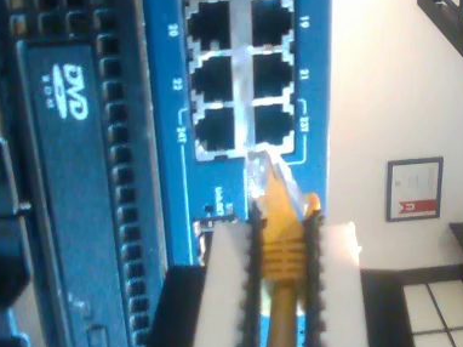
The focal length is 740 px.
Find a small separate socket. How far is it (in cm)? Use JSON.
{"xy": [213, 75], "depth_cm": 18.2}
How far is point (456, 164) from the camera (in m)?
2.759
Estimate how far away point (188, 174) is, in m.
0.191
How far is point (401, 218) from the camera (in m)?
2.823
